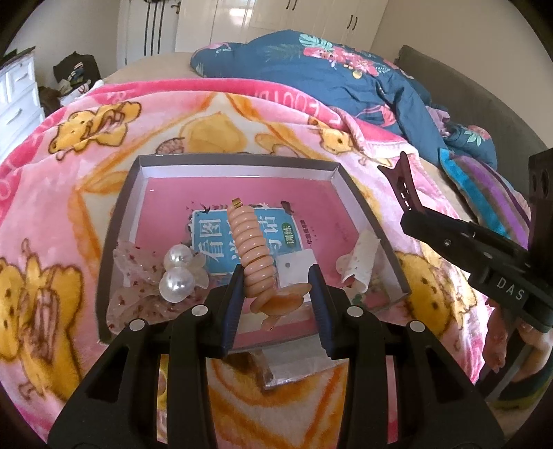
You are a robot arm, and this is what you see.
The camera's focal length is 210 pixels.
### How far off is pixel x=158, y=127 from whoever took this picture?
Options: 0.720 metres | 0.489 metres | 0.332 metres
0.332 metres

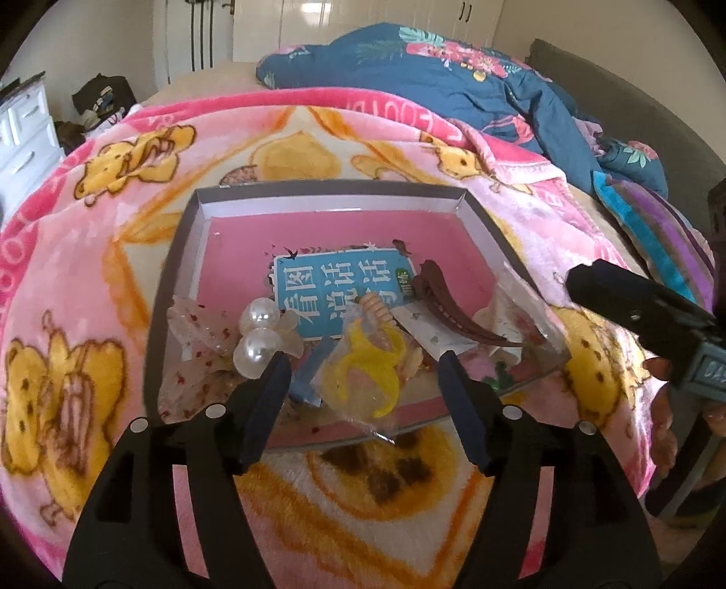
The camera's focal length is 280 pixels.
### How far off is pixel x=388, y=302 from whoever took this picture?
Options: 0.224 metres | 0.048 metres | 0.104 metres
0.224 metres

